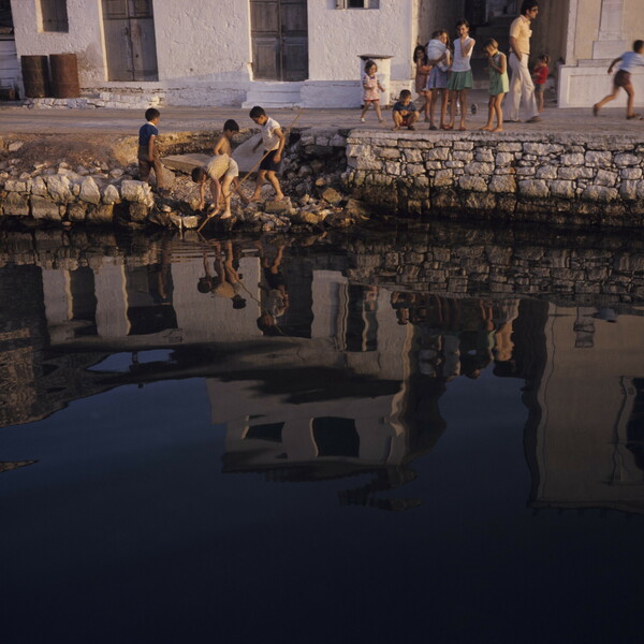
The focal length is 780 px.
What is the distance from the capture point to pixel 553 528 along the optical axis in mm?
3756

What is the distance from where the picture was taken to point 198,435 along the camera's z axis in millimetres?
4613

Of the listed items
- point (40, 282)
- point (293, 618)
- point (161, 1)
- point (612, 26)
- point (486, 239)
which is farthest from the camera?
point (161, 1)

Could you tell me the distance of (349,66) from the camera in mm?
15656

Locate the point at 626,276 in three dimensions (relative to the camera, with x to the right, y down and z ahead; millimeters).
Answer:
(3072, -461, 7910)

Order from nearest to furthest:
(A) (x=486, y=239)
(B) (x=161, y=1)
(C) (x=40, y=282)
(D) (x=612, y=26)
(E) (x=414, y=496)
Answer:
(E) (x=414, y=496)
(C) (x=40, y=282)
(A) (x=486, y=239)
(D) (x=612, y=26)
(B) (x=161, y=1)

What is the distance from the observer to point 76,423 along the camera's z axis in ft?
15.7

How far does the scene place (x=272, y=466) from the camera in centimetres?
432

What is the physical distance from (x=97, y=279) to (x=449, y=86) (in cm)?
541

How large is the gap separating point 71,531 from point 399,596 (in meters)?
1.58

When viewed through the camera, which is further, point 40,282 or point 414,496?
point 40,282

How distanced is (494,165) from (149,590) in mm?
8058

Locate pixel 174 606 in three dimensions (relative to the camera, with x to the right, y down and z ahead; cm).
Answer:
(-61, 118, 323)

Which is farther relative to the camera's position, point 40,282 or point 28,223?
point 28,223

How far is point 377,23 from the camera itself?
15398 mm

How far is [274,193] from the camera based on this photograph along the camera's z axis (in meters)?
10.9

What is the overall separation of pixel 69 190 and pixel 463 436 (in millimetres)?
7612

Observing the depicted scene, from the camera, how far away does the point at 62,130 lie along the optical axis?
12.0m

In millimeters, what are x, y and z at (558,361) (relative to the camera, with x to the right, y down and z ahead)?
(1702, 282, 5633)

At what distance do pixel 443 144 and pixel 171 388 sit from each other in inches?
248

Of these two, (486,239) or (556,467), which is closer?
(556,467)

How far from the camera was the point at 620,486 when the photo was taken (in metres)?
4.08

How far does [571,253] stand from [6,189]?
7.34m
